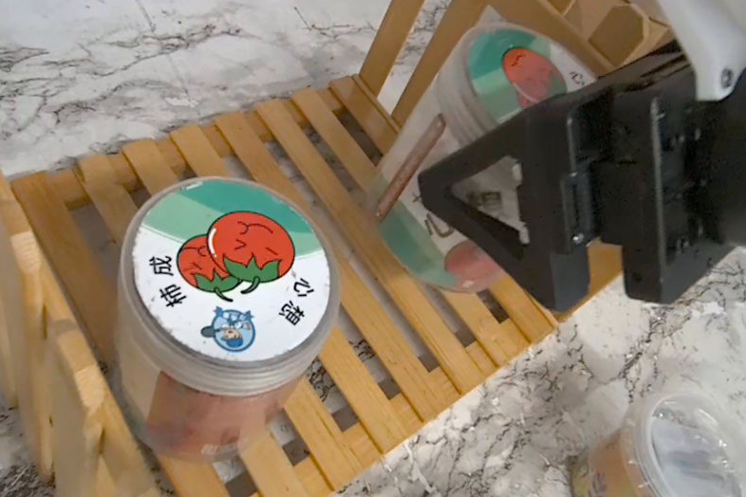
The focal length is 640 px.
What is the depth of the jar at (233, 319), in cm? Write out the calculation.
Real size ≈ 7.7 cm
Edges: (117, 314), (334, 324)
Apparent size = √((334 - 117)² + (324 - 314)²) = 217 px
Distance = focal length × real size / apparent size = 640 × 7.7 / 217 = 22.7 cm
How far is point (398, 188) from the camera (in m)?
0.286
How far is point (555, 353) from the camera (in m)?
0.400
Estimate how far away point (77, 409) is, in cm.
14.3
